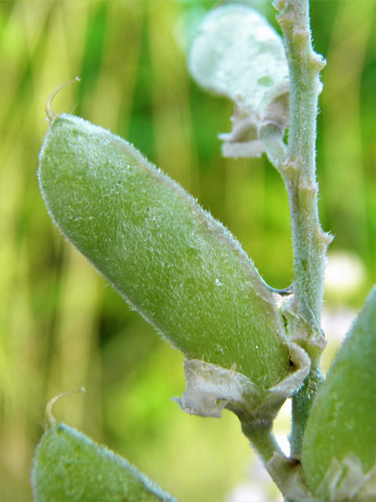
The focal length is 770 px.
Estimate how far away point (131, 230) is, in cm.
3.7
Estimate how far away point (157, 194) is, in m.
0.037
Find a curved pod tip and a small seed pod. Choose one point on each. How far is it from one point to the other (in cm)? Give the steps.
Curved pod tip: at (51, 97), depth ≈ 4.0 cm
Small seed pod: at (160, 249), depth ≈ 3.7 cm
Difference in the image plane ≈ 1.0 cm
Depth difference = 4.0 − 3.7 = 0.3 cm
Total distance = √(difference in the image plane² + depth difference²) = √(1.0² + 0.3²) = 1.0 cm
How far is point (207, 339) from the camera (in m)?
0.036
